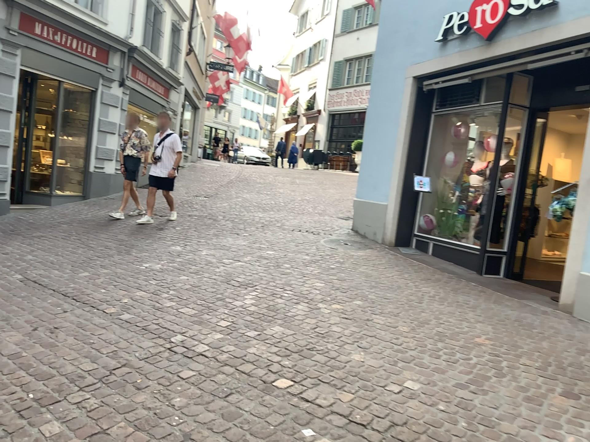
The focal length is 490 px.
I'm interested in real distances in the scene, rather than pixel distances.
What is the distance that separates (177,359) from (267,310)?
1100 millimetres

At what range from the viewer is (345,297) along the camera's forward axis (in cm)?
448

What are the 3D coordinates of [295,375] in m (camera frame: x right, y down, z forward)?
(0.03, 0.89, 2.84)

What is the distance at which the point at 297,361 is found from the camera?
9.95 feet

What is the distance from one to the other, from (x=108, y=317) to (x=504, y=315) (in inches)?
128

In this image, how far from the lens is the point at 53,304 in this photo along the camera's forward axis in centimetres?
395

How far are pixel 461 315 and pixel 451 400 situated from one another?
1.63 meters

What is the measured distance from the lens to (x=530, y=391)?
2785 millimetres

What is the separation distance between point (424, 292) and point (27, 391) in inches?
138

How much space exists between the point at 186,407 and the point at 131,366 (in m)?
0.61

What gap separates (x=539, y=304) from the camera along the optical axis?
4.73 metres

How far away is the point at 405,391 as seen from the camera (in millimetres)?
2703

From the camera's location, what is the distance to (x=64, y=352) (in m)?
3.05

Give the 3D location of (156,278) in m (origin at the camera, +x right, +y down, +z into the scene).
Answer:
(-1.31, 0.56, 4.82)

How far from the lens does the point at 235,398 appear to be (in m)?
2.56

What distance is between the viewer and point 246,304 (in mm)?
4125

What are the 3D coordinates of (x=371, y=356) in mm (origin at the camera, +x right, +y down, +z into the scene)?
(518, 871, 3158)
